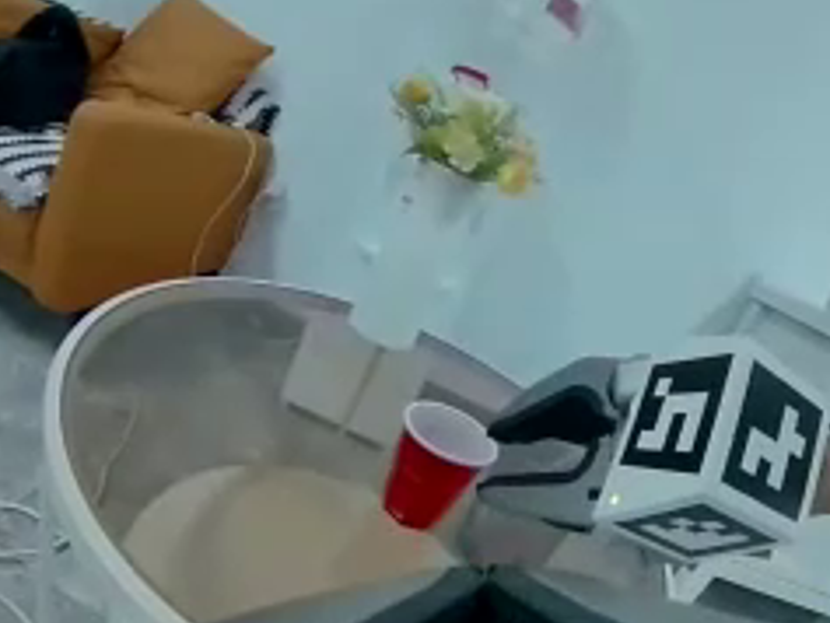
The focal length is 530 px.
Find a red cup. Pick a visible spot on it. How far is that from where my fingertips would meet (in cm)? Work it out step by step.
Where the fingertips would meet: at (516, 544), depth ≈ 11.0 cm
Red cup: at (443, 449), depth ≈ 36.2 cm
Forward = object depth − fingertip depth = 36.2 − 11.0 = 25.2 cm
Right of the fingertips ≈ -3.4 cm
Down from the fingertips ≈ 5.1 cm
Total distance = √(forward² + right² + down²) = √(25.2² + (-3.4)² + 5.1²) = 25.9 cm
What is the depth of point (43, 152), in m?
0.87
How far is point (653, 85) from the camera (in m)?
1.29
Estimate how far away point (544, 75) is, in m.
1.13
